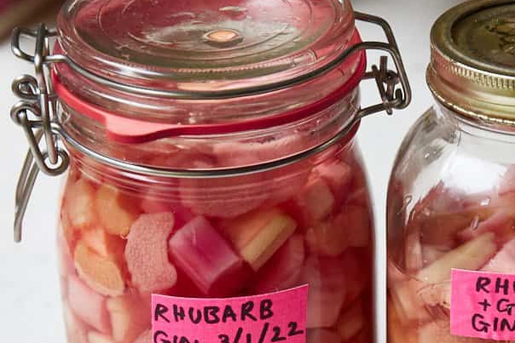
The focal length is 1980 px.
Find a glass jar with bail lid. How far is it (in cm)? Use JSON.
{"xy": [213, 235], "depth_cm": 64.2}
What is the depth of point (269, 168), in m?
0.64
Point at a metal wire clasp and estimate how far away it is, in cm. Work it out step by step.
Location: (50, 128)
Edges: (25, 132), (408, 83)
Size in pixels = sqrt((408 - 25)^2 + (132 - 83)^2) = 386 px
Real size: about 12.9 cm
Distance from the camera = focal length * real size / size in pixels = 1980 * 12.9 / 386 = 66.2 cm
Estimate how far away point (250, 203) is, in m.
0.65
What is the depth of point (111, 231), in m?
0.65
